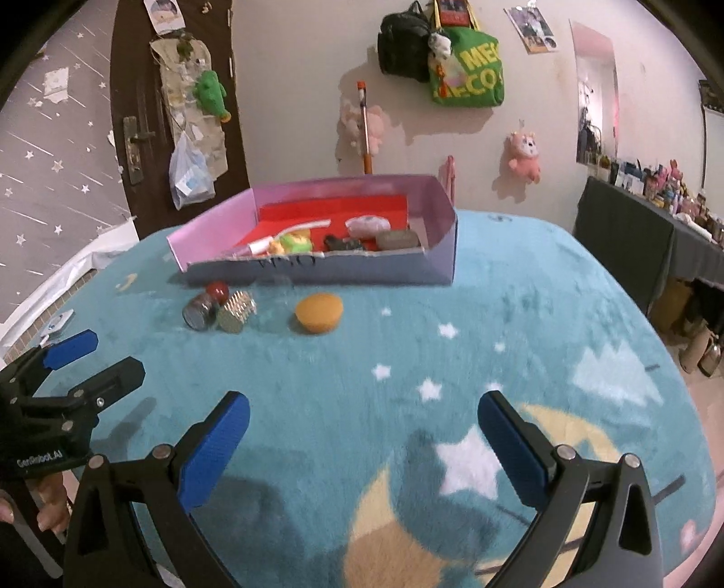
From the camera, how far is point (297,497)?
0.114 meters

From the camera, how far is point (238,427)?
0.094 meters

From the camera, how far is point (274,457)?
0.133 meters

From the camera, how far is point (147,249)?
0.471 meters

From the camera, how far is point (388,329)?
0.211 meters

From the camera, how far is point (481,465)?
0.118 meters

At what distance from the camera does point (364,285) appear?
0.262 meters

